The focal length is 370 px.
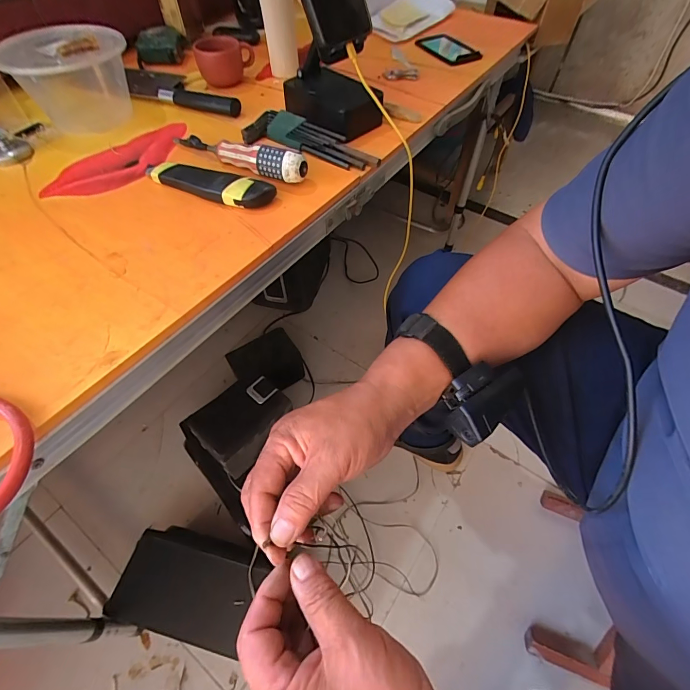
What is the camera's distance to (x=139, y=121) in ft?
1.611

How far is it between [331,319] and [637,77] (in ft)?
4.552

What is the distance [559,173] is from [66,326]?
62.72 inches

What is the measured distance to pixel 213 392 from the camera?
867 millimetres

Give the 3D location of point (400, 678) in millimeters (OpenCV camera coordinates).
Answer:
(28, 167, 185)

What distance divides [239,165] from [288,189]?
0.068 metres

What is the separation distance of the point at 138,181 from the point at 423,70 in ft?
1.506

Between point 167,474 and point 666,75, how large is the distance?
6.358 ft

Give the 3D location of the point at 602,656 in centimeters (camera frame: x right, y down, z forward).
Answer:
(40.1, 48.4, 57.6)

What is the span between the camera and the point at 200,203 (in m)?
0.392

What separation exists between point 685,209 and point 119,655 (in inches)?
34.29

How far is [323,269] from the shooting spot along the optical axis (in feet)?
3.344

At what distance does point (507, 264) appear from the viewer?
1.000 ft

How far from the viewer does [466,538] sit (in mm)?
691

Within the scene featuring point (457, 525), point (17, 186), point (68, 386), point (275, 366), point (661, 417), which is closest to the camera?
point (661, 417)

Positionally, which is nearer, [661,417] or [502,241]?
[661,417]

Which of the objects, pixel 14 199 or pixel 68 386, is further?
pixel 14 199

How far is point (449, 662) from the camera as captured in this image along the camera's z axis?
0.593m

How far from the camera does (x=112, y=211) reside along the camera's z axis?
0.383 metres

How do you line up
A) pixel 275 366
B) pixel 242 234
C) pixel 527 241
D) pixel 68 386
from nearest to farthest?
pixel 68 386, pixel 527 241, pixel 242 234, pixel 275 366

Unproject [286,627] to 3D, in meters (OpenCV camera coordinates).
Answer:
(-0.038, 0.184, 0.241)

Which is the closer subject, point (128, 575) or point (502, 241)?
point (502, 241)

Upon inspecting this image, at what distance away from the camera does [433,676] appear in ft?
1.917
